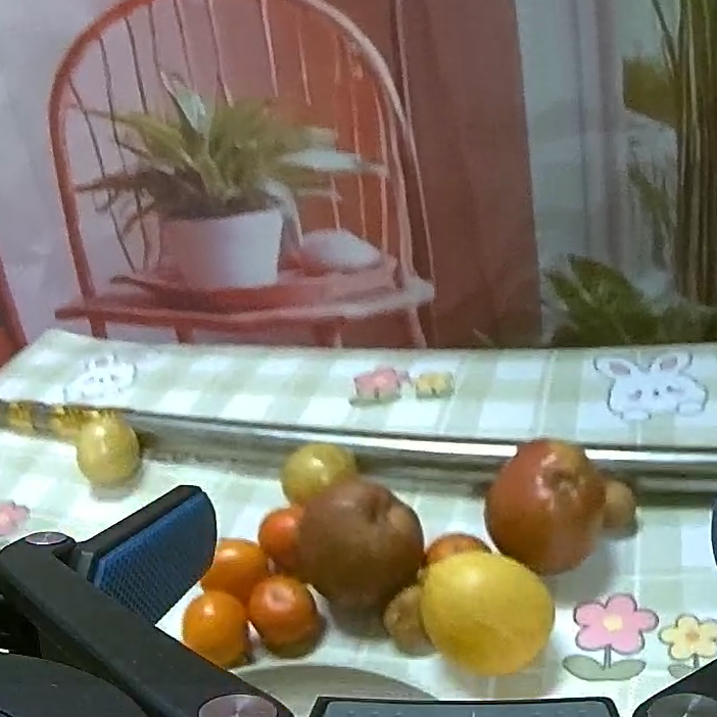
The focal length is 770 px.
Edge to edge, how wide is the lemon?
Around 6.2 centimetres.

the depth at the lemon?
Around 33.0 centimetres.

